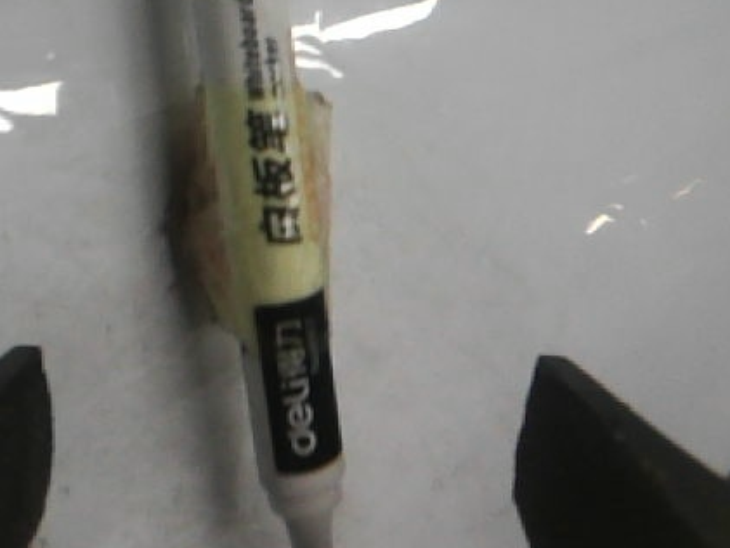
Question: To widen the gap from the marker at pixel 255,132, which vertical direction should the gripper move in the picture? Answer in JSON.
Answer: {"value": "down"}

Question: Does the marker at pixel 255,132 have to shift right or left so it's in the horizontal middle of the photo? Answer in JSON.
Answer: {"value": "right"}

